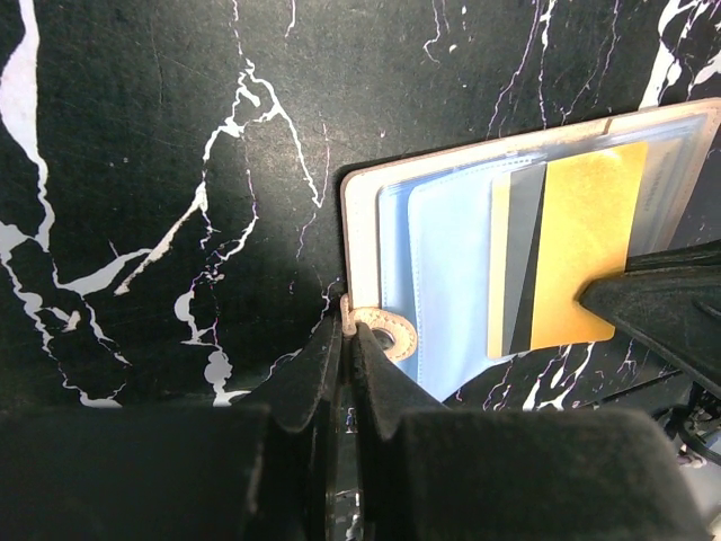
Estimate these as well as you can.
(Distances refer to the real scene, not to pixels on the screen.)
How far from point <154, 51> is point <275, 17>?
Straight line: 27 mm.
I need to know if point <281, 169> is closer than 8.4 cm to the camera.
No
